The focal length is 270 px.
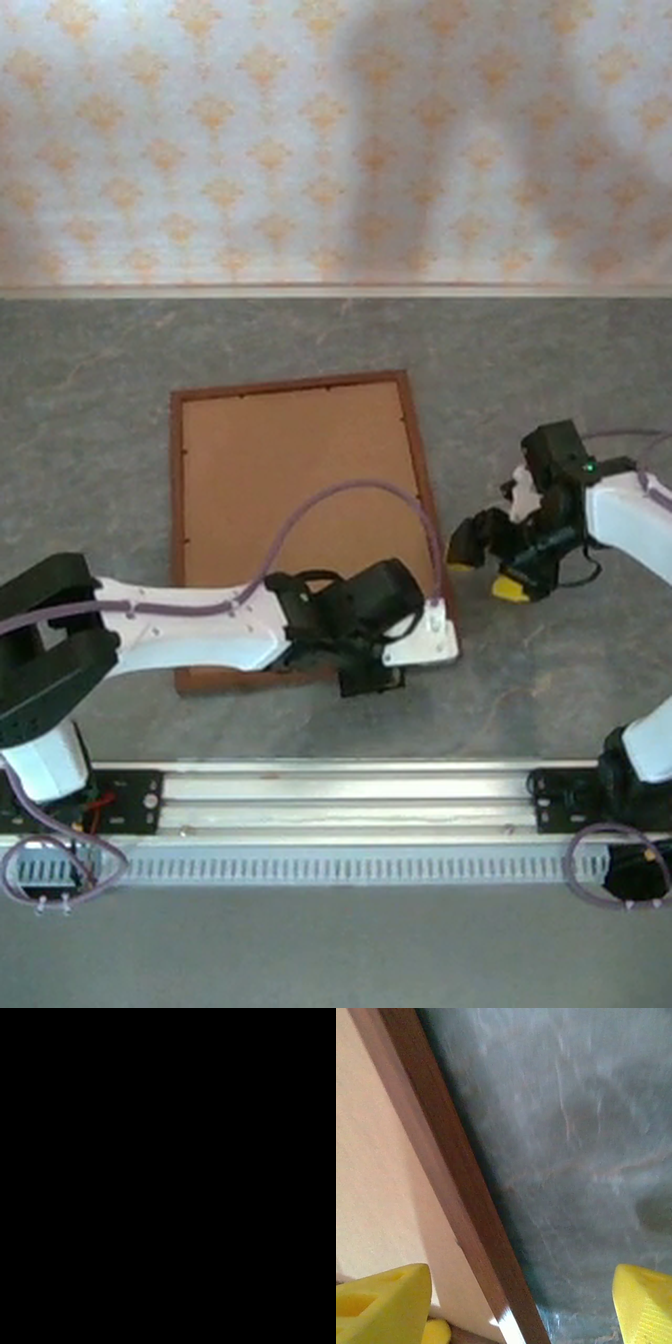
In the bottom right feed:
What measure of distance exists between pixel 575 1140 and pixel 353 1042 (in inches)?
4.20

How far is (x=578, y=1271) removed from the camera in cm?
12.7

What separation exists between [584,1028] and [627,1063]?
0.052ft

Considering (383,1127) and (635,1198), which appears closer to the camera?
(635,1198)

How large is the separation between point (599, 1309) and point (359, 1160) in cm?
15.8

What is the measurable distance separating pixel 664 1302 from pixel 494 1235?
0.240 feet

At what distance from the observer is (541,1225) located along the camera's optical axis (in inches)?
4.92

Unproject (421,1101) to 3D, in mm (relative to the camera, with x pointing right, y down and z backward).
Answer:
(-30, -27, -101)

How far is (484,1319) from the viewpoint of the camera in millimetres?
174

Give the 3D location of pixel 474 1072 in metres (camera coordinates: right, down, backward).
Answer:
(-0.011, -0.039, -0.105)

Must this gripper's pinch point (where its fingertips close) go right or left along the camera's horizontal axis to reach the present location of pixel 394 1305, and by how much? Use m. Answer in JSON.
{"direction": "left", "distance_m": 0.033}

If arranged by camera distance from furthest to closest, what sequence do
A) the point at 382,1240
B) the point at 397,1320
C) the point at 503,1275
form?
1. the point at 382,1240
2. the point at 503,1275
3. the point at 397,1320

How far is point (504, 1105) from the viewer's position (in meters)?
0.105

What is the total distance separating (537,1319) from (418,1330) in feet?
0.259

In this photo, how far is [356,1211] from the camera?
20.9 cm

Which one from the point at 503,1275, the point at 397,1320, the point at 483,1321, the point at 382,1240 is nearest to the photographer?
the point at 397,1320

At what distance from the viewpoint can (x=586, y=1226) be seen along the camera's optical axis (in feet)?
0.364

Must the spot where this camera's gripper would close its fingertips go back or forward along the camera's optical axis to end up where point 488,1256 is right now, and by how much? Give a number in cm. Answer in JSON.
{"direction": "forward", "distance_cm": 2.6}

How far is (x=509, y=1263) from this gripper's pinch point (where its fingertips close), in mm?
36

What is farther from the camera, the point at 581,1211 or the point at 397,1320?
the point at 581,1211

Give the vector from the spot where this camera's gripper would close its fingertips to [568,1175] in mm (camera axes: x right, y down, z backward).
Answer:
(18, -35, -10)

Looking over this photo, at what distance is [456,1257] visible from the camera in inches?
6.19

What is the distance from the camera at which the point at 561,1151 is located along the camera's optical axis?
0.330 feet

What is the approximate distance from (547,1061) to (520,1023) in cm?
1.5

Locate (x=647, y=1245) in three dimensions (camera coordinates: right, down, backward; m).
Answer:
(0.054, 0.026, -0.099)

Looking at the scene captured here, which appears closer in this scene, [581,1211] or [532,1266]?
[581,1211]

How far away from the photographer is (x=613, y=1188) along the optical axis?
96 millimetres
